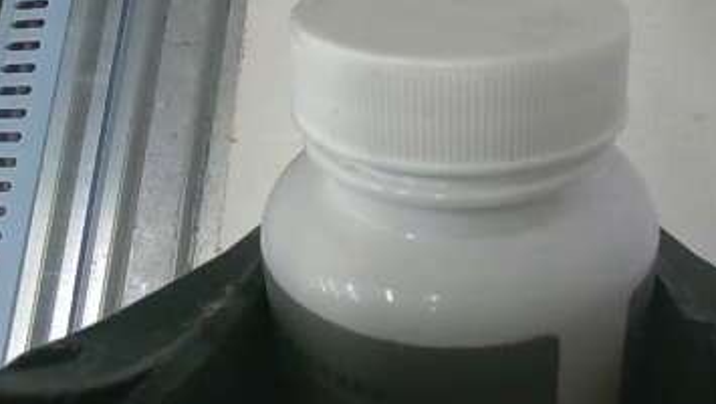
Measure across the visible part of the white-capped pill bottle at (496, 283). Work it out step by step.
Real size ≈ 4.6 cm
Edges: (267, 283), (652, 283)
Apparent size = 652 − 267 = 385 px
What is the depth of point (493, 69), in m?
0.074
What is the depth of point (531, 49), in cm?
7.6
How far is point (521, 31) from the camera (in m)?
0.081
